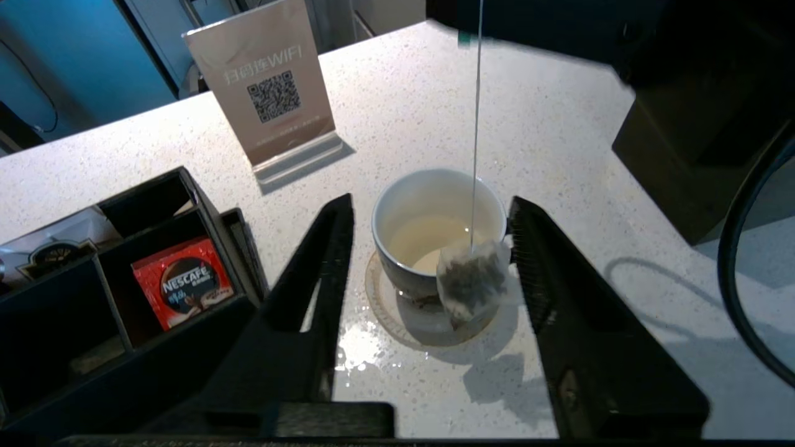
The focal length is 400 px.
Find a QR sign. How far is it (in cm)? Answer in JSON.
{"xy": [274, 92], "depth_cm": 38.0}
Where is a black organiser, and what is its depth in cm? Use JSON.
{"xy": [81, 306], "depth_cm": 30.8}
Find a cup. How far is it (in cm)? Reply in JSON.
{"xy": [420, 221], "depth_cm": 30.4}
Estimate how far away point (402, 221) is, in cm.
29.9
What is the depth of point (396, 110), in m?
0.476
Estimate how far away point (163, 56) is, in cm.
148.1
